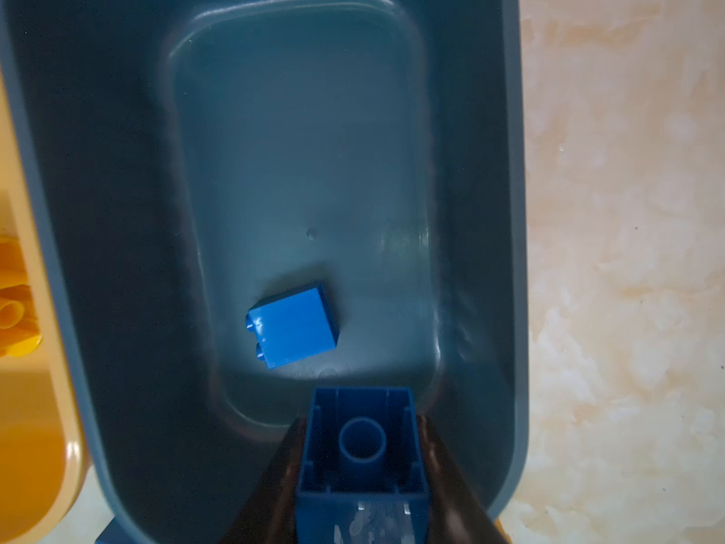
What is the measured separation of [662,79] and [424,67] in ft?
0.411

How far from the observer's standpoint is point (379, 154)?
0.522ft

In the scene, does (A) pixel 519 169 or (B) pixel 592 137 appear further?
(B) pixel 592 137

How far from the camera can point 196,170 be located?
0.159 m

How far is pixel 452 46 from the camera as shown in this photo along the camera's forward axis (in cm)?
12.8

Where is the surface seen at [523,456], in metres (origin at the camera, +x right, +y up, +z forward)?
(0.060, -0.064, 0.117)

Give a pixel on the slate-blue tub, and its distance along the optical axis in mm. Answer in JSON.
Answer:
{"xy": [297, 141], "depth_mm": 158}

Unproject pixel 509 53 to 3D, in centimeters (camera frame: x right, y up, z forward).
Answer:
(4.6, 6.4, 9.4)

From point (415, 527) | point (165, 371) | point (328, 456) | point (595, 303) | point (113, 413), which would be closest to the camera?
point (415, 527)

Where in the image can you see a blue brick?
(360, 452)

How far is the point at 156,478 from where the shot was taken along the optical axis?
13.3 cm

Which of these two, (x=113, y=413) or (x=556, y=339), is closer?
(x=113, y=413)

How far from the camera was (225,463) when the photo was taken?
6.41 inches

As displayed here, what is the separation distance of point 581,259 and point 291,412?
7.27 inches

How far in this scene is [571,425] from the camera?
7.46 inches

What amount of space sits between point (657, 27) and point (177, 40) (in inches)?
9.55

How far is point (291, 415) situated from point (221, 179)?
0.432ft

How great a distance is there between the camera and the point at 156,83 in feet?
0.481

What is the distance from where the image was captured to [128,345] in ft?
0.415
